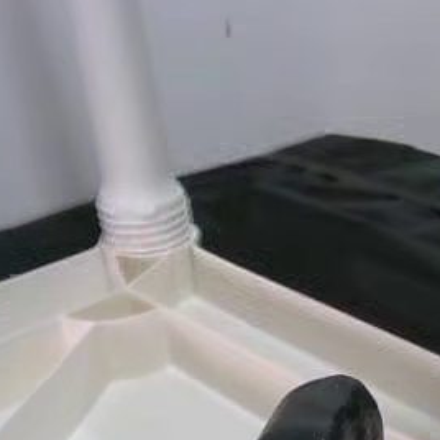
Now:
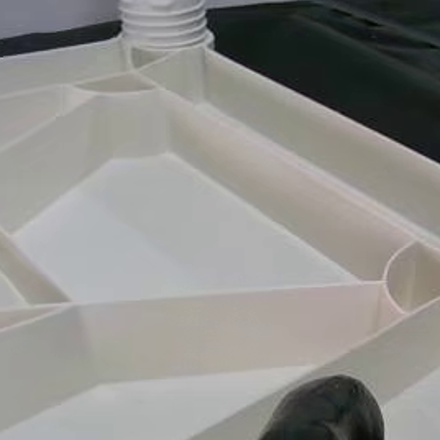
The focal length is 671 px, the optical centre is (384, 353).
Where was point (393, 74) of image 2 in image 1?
[366, 235]
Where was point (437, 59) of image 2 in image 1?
[403, 213]
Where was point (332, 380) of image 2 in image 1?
on the gripper
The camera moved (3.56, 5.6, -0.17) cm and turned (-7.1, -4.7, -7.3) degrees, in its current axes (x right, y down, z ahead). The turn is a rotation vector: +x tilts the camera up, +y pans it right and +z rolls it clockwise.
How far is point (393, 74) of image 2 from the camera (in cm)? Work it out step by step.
Match in image 1: (366, 235)
Lens distortion: small
Corrected for the turn = (366, 235) rotated by (7.1, 4.7, 7.3) degrees = (442, 149)
Parallax in y = 149 − 74 = 75 px
Pixels from centre = 149 − 353 = -204 px
Depth = (focal length × move down − pixels from centre × move ahead) / parallax = (671 × 5.6 − (-204) × (-0.17)) / 75 = (3757.6 − 34.68) / 75 = 3722.92 / 75 = 49.6 cm
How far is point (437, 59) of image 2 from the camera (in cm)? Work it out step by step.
Match in image 1: (403, 213)
Lens distortion: small
Corrected for the turn = (403, 213) rotated by (7.1, 4.7, 7.3) degrees = (484, 130)
Parallax in y = 130 − 59 = 71 px
Pixels from centre = 130 − 353 = -223 px
Depth = (focal length × move down − pixels from centre × move ahead) / parallax = (671 × 5.6 − (-223) × (-0.17)) / 71 = (3757.6 − 37.91) / 71 = 3719.69 / 71 = 52.4 cm
